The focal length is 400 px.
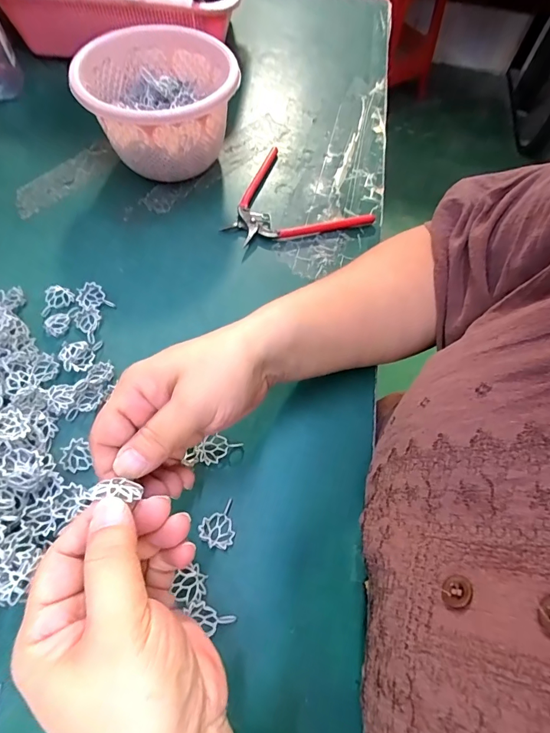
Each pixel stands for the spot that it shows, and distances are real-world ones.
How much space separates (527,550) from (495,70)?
247.1 cm

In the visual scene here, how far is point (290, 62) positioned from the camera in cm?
53.0

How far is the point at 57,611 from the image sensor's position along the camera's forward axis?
16.0 cm

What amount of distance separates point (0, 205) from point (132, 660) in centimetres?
42.1

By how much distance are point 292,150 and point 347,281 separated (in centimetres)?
24.9

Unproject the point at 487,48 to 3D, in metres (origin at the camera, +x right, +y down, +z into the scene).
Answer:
(0.951, -1.427, 1.800)

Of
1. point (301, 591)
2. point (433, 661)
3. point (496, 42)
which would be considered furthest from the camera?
point (496, 42)

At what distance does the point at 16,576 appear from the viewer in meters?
0.223

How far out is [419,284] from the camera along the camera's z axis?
28.6 cm

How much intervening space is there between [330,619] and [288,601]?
0.090 ft

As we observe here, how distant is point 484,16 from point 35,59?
1875 mm

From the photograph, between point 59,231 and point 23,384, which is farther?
point 59,231

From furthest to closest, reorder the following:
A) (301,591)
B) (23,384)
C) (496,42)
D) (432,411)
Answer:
(496,42)
(23,384)
(301,591)
(432,411)

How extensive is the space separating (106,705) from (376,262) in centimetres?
29.0

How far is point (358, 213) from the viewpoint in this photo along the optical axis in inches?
16.25

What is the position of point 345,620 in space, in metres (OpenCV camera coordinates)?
(0.043, 0.156, 0.242)

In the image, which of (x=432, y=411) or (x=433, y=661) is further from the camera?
(x=432, y=411)

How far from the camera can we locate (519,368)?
0.599ft

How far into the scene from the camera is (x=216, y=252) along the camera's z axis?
0.382 metres

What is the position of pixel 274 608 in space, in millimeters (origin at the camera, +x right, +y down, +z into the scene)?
(-1, 148, 242)

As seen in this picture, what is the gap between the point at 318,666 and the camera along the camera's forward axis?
231 mm

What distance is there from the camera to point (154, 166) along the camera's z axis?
388 millimetres

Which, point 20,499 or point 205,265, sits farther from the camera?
point 205,265
